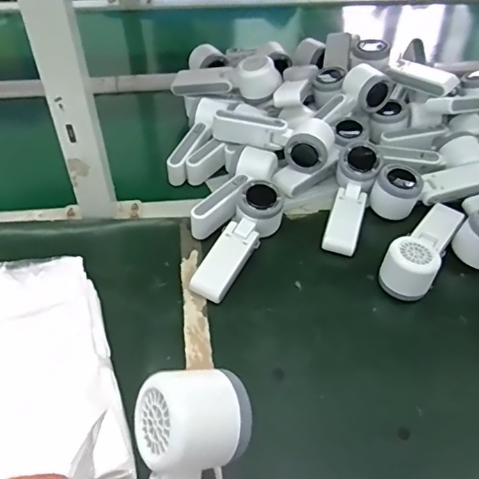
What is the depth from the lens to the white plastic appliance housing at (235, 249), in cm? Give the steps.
Edge pixels: (272, 183), (210, 300)
True size across the view ≈ 15.9 cm
Size in the image = √((272 - 210)² + (300 - 183)²) = 132 px
Focal length ≈ 500 px
Distance = focal length · true size / size in the image = 500 · 15.9 / 132 = 60.2 cm
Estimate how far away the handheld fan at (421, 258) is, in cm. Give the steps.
Edge pixels: (440, 203), (394, 298)
True size across the view ≈ 12.8 cm
Size in the image = √((440 - 394)² + (298 - 203)²) = 106 px
Distance = focal length · true size / size in the image = 500 · 12.8 / 106 = 60.4 cm
